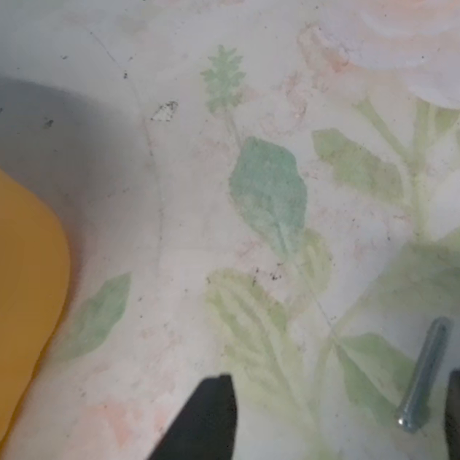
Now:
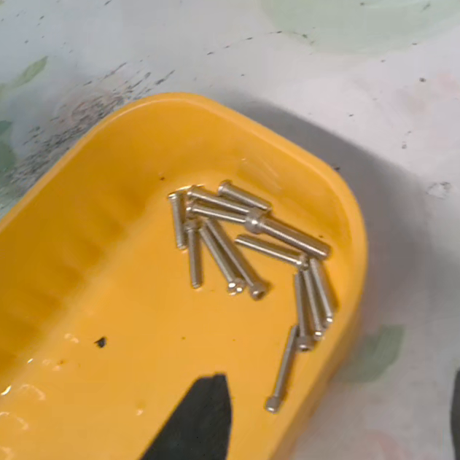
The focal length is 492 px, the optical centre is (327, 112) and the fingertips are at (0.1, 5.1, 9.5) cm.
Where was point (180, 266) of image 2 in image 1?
out of view
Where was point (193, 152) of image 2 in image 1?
out of view
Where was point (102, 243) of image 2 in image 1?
out of view
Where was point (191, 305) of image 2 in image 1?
out of view
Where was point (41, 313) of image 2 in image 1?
out of view
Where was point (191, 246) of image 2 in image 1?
out of view
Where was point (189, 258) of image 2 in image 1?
out of view
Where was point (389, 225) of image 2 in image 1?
[110, 168]
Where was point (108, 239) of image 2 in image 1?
out of view
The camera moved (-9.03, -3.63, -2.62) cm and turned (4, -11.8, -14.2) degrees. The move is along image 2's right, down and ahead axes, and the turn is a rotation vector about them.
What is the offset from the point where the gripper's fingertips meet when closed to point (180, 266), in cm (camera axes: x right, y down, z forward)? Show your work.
Same point in image 1: out of view, so can't triangulate
Depth ≈ 27.5 cm
Right of the camera ≈ -8.2 cm
Down from the camera ≈ 8.0 cm
Offset = (right, down, depth) - fingertips = (-8.2, 8.0, 27.5) - (0.1, 5.1, 9.5) = (-8.3, 2.9, 18.0) cm
Between the fingers? no
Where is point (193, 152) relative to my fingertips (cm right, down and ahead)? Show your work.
Same point in image 1: out of view, so can't triangulate
Depth ≈ 28.8 cm
Right of the camera = (x - centre x) * depth / focal length = (193 - 327) * 28.8 / 492 = -7.8 cm
Down from the camera = (y - centre y) * depth / focal length = (152 - 112) * 28.8 / 492 = 2.3 cm
Offset = (right, down, depth) - fingertips = (-7.8, 2.3, 28.8) - (0.1, 5.1, 9.5) = (-7.9, -2.8, 19.3) cm
Between the fingers? no
